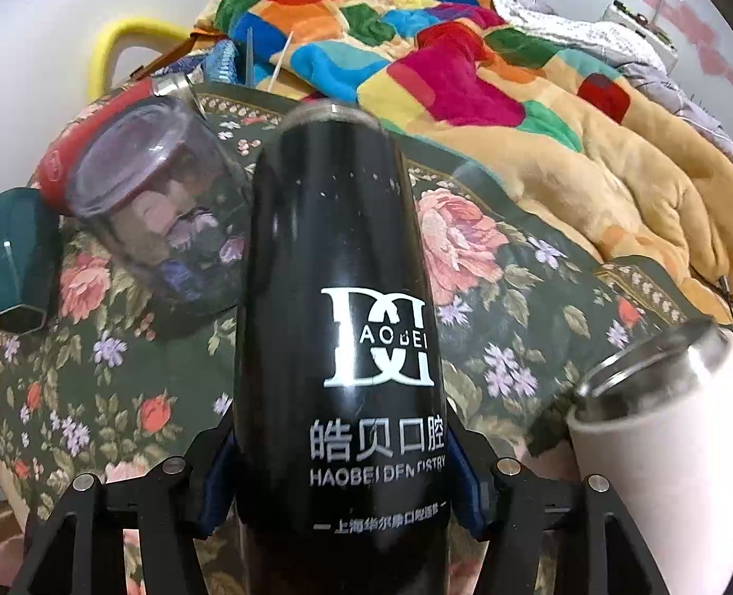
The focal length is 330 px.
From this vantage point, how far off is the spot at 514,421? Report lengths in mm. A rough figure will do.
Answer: 126mm
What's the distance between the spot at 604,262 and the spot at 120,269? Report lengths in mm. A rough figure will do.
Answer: 405mm
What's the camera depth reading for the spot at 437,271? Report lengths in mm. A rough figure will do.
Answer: 149mm
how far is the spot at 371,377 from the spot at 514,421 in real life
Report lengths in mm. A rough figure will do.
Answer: 92mm
